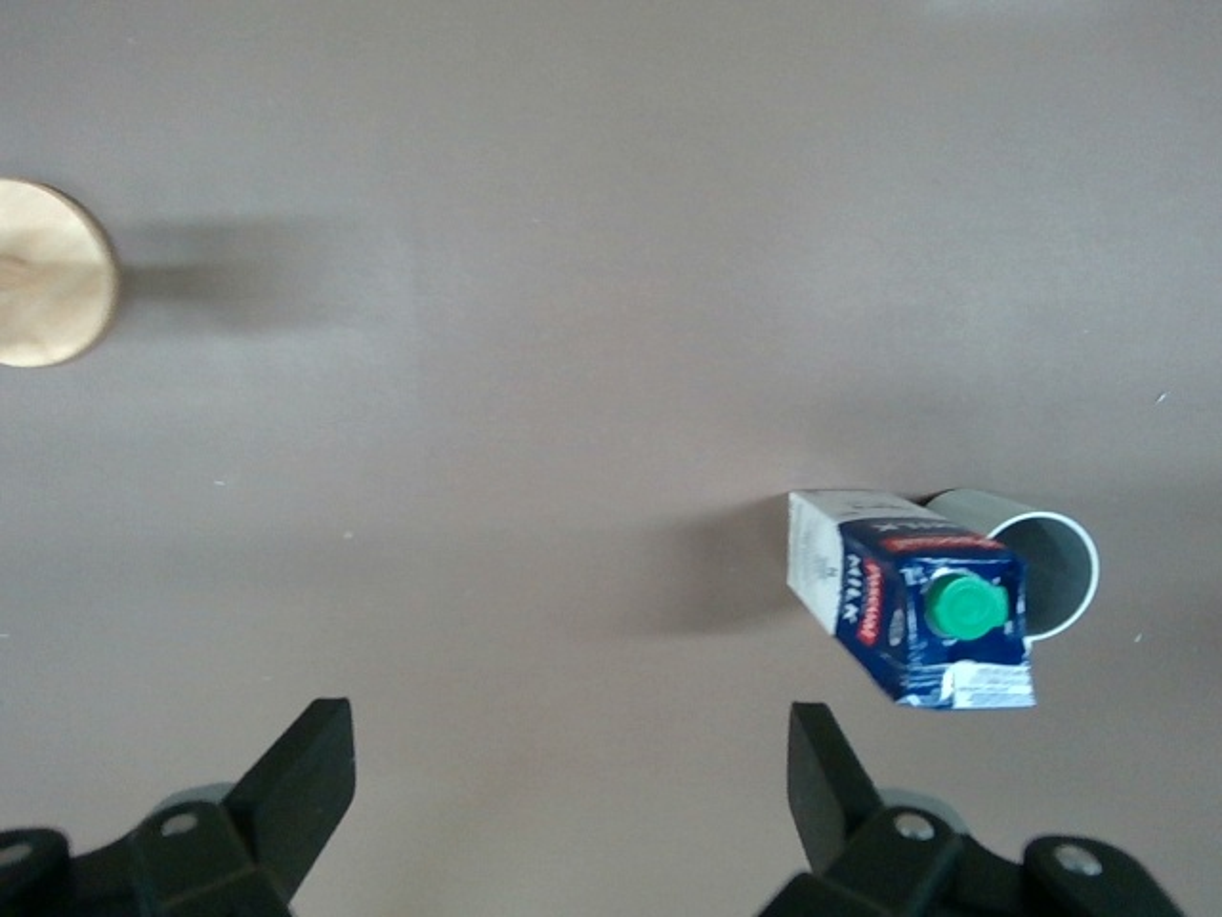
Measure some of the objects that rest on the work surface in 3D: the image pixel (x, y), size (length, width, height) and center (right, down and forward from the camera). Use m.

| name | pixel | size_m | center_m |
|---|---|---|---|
| blue milk carton | [930, 606] | [0.076, 0.073, 0.208] | [0.162, 0.066, 0.447] |

